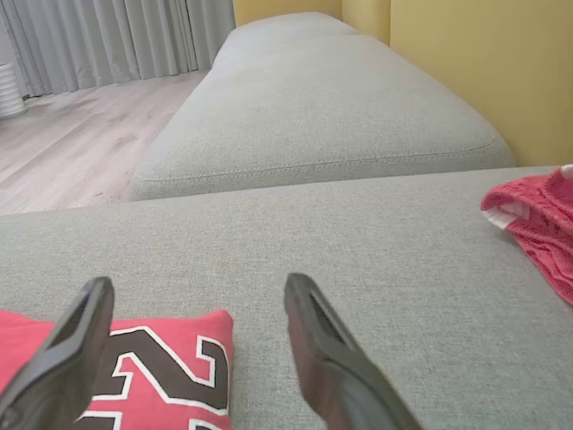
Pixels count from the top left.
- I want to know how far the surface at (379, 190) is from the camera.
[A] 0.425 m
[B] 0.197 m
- A
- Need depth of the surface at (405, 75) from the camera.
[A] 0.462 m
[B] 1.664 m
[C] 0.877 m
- C
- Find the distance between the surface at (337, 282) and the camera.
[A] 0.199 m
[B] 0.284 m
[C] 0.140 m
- B
